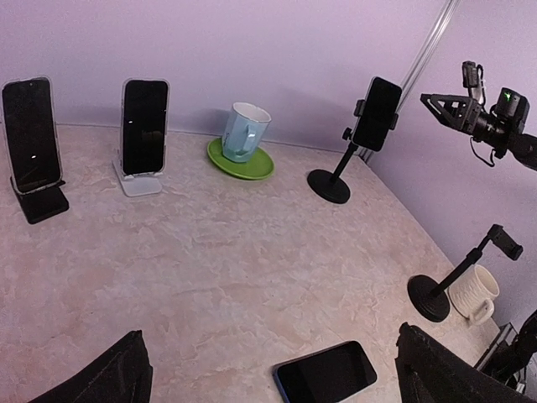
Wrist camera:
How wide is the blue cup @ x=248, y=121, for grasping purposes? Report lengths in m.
I'd say 0.073 m.

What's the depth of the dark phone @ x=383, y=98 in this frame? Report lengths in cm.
Depth: 53.1 cm.

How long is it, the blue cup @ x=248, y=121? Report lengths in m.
close to 0.129 m

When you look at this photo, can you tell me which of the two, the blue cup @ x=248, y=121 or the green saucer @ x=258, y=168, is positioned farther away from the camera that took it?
The green saucer.

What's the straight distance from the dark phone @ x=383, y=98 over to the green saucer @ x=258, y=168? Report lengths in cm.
29.9 cm

